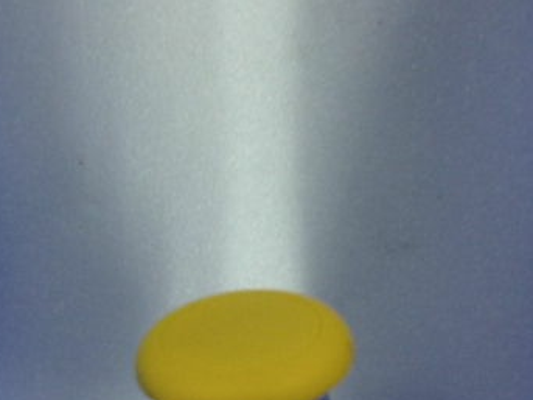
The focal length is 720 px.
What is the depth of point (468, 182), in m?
0.209
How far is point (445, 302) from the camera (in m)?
0.214
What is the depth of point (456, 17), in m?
0.204
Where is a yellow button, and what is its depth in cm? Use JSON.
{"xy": [246, 358], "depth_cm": 13.9}
